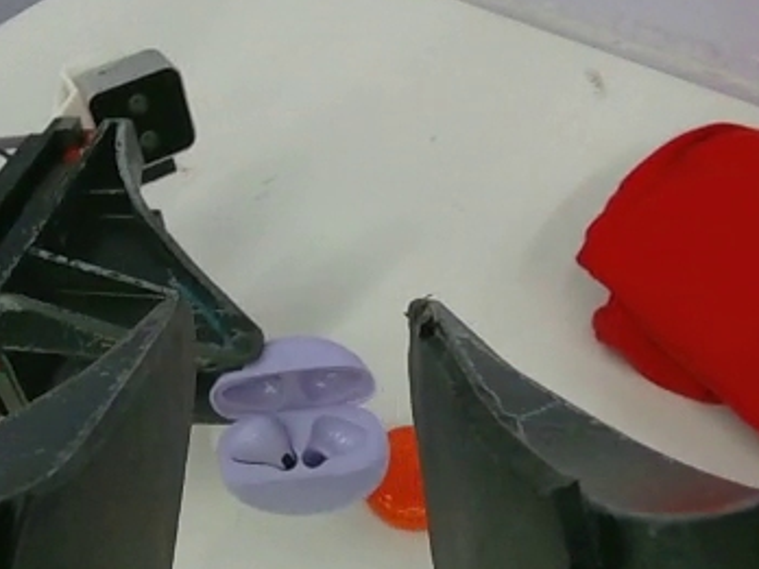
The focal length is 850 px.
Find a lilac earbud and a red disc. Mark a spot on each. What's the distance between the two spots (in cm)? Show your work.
Lilac earbud: at (260, 439), depth ≈ 23.9 cm
Red disc: at (395, 500), depth ≈ 37.9 cm
Difference across the image ≈ 8.2 cm
Depth difference = 37.9 - 23.9 = 14.0 cm
Distance = √(difference across the image² + depth difference²) = √(8.2² + 14.0²) = 16.2 cm
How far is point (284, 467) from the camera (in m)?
0.24
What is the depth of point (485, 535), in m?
0.09
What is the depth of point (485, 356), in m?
0.11
